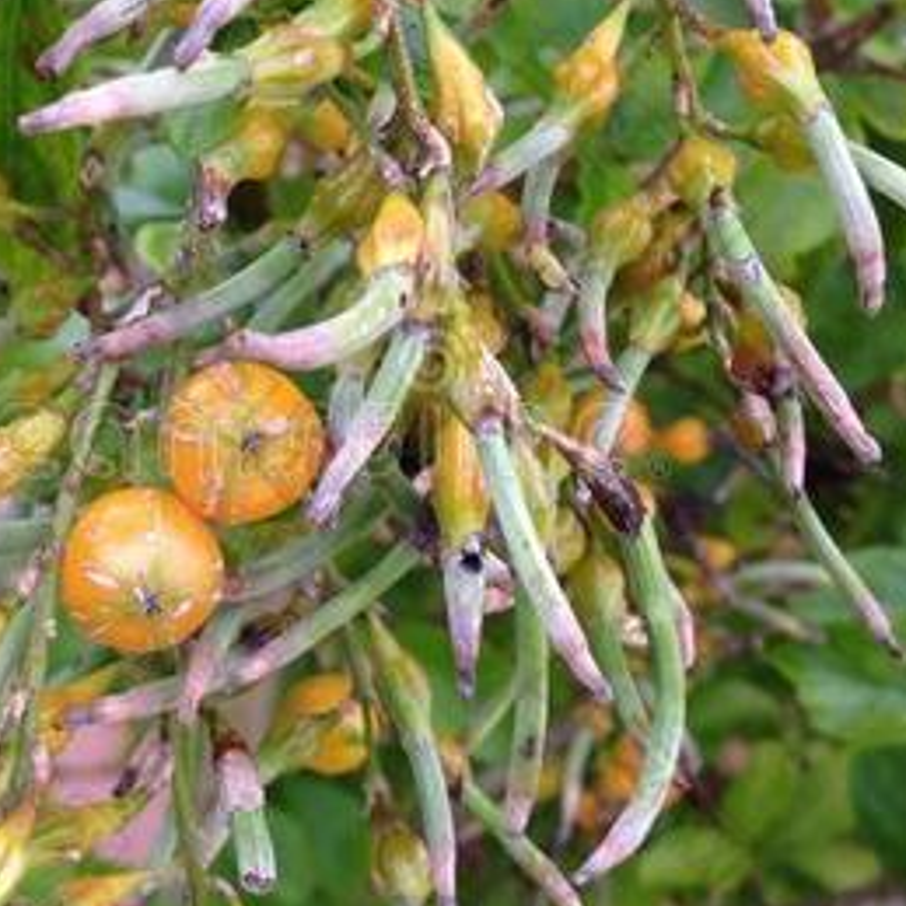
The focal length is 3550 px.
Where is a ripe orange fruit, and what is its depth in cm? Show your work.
Pixel: (239, 442)
Opposite edges: (176, 393), (302, 494)
Apparent size = √((302 - 176)² + (494 - 393)²) = 161 px
Physical size ≈ 1.1 cm
Depth = focal length · physical size / apparent size = 3550 · 1.1 / 161 = 24.3 cm
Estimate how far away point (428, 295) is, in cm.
22.7
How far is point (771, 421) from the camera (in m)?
0.261
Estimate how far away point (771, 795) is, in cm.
39.0
